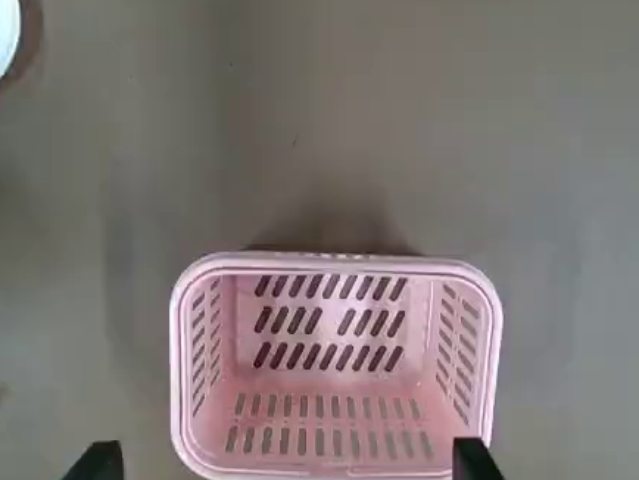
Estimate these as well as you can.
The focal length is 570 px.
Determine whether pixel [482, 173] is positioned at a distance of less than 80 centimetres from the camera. Yes
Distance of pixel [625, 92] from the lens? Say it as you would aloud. Fifty-eight centimetres
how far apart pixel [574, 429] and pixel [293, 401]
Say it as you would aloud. Thirty-three centimetres
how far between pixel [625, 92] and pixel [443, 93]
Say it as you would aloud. Nineteen centimetres
